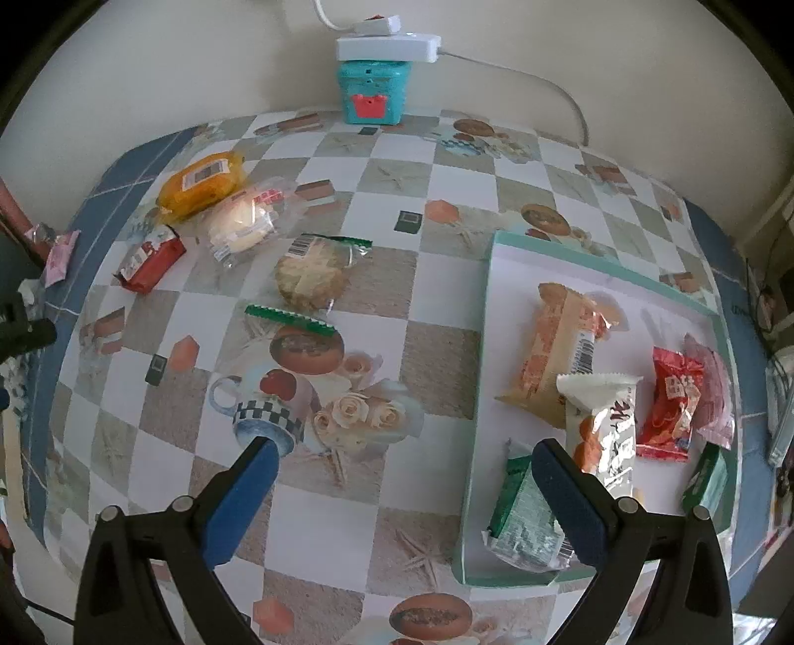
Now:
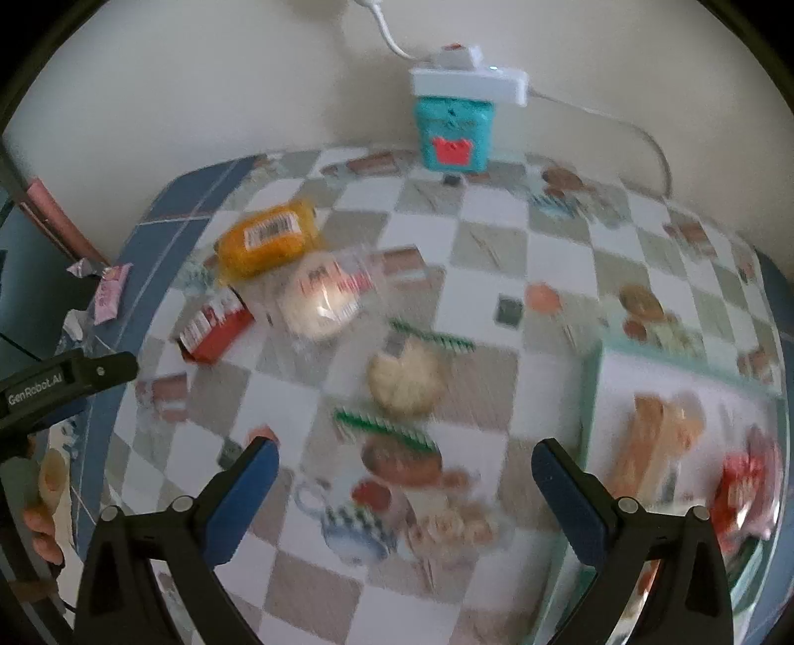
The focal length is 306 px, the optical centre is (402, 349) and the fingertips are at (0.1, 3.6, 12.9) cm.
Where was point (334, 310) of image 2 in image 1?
[250, 221]
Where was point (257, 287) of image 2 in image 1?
[191, 225]
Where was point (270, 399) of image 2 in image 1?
[194, 311]
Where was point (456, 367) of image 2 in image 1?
[357, 266]
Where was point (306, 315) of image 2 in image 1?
[226, 228]
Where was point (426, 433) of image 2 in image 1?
[328, 321]
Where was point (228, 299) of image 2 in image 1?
[164, 233]
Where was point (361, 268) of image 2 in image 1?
[276, 188]
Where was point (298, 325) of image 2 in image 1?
[219, 237]
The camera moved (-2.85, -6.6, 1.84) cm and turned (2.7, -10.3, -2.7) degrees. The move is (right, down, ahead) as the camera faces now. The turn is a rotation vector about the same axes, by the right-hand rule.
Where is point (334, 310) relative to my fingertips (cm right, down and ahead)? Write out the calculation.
Match in image 1: (250, 221)
Lens distortion: too large to triangulate
Estimated depth ~ 20.0 cm
Right of the camera = (x - centre x) * depth / focal length = (334 - 402) * 20.0 / 306 = -4.4 cm
Down from the camera = (y - centre y) * depth / focal length = (310 - 349) * 20.0 / 306 = -2.5 cm
Offset = (right, down, depth) - fingertips = (-4.4, -2.5, 20.0) - (0.1, 3.6, 12.9) = (-4.5, -6.1, 7.1) cm
Between the fingers? no
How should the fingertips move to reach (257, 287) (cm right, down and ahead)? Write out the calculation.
Match in image 1: (191, 225)
Lens distortion: too large to triangulate
Estimated depth ~ 26.6 cm
Right of the camera ~ -13.9 cm
Down from the camera ~ -6.0 cm
Offset = (right, down, depth) - fingertips = (-13.9, -6.0, 26.6) - (0.1, 3.6, 12.9) = (-14.0, -9.6, 13.7) cm
Between the fingers? no
